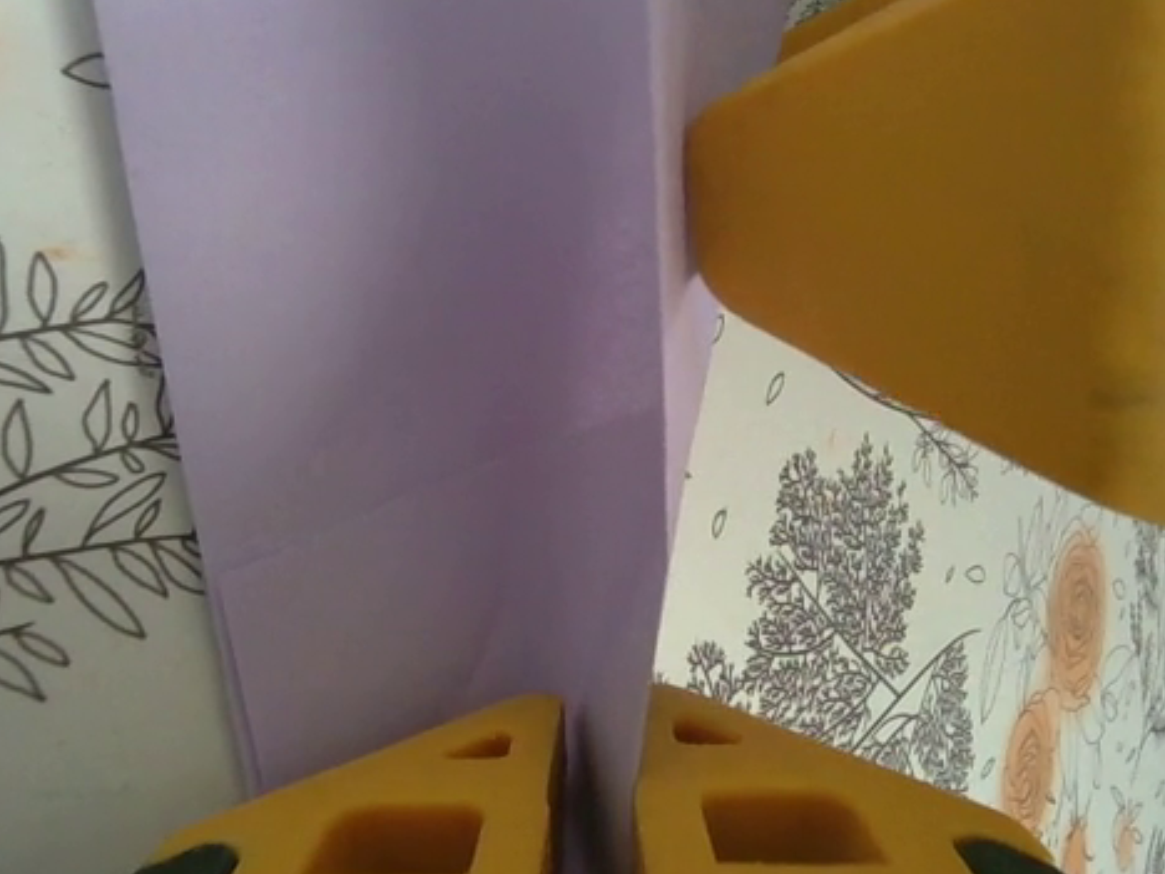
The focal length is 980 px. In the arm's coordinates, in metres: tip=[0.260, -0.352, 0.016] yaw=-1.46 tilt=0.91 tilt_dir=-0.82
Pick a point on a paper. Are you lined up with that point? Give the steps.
Paper: pixel (419, 16)
Going straight down, the gripper lands at: (522, 715)
Offset right in the picture: about -0.018 m
Offset up in the picture: about 0.066 m
Picture right, in the arm's axes = (cos(yaw), sin(yaw)) = (cos(-1.46), sin(-1.46)) = (0.111, -0.994)
Picture up, in the arm's axes = (-sin(yaw), cos(yaw)) = (0.994, 0.111)
Move = offset right * picture right + offset up * picture up = -0.018 * (0.111, -0.994) + 0.066 * (0.994, 0.111) = (0.064, 0.025) m
Target = tip + move = (0.260, -0.352) + (0.064, 0.025) = (0.324, -0.327) m
Distance to move = sqrt(0.064^2 + 0.025^2) = 0.069 m
Lined up (within 0.02 m)? 0.069 >= 0.02, so no
